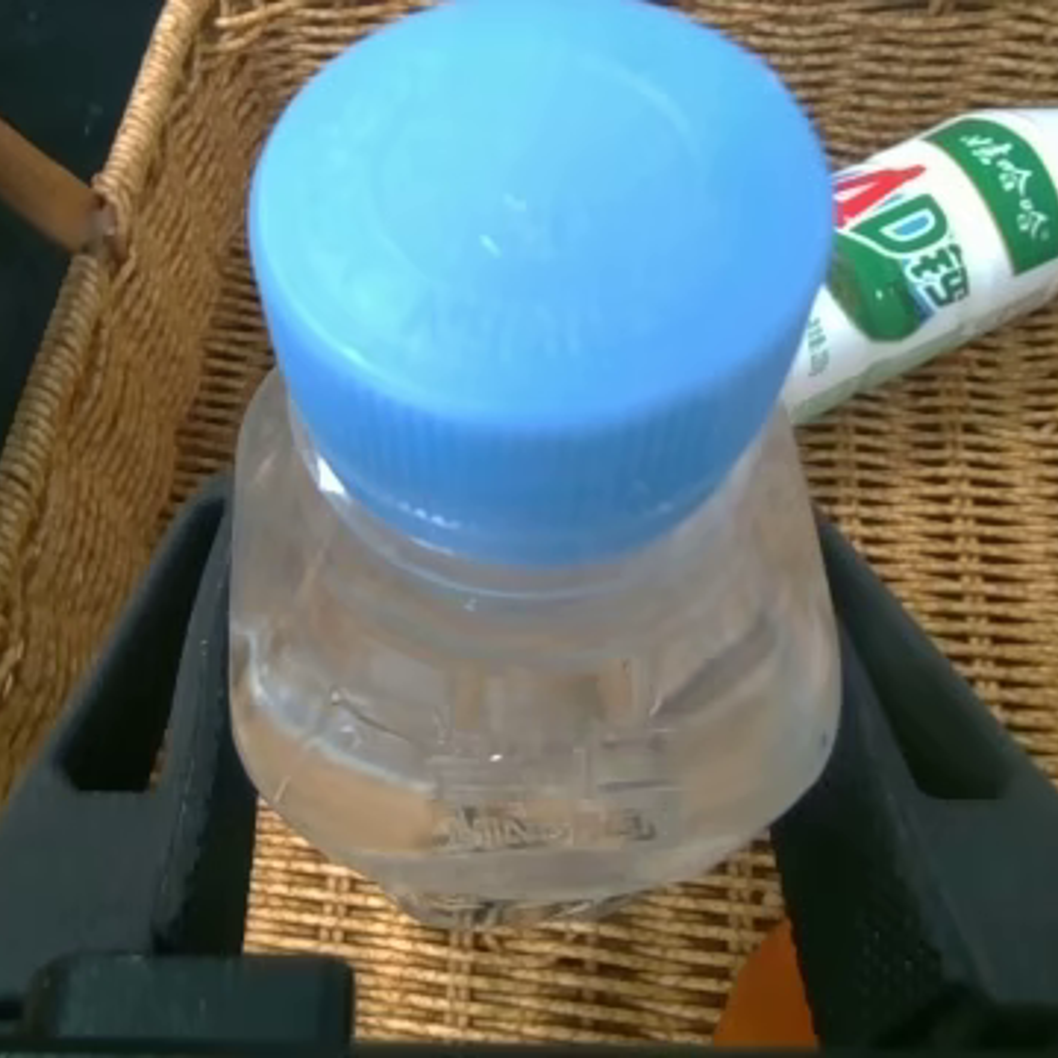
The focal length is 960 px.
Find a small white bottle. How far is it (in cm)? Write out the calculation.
Position in the image: (962, 218)
Opposite edges: (932, 128), (1024, 312)
Size in the image = sqrt((1024 - 932)^2 + (312 - 128)^2) = 206 px
True size: about 4.8 cm
Distance = focal length * true size / size in the image = 960 * 4.8 / 206 = 22.4 cm
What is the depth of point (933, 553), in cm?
23.3
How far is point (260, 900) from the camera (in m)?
0.210
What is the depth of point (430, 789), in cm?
9.5
